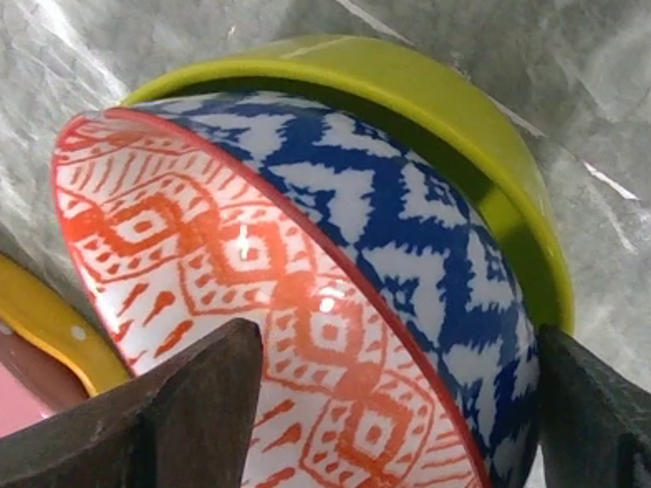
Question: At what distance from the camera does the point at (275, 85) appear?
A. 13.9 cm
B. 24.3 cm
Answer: A

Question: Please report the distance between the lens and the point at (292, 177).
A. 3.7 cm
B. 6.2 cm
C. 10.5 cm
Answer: C

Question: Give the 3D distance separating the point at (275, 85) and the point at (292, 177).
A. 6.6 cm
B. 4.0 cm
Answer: B

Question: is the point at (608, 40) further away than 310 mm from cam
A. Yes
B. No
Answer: B

